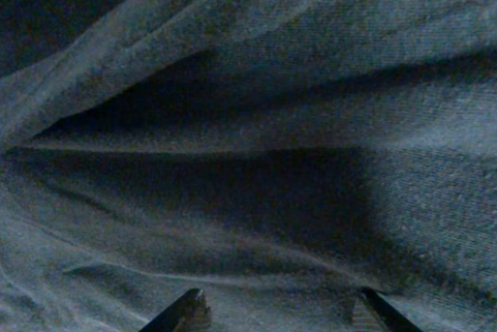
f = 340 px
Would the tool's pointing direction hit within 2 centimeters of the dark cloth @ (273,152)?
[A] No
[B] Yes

A

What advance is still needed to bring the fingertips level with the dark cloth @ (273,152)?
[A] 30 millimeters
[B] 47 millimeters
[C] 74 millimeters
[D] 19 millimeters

D

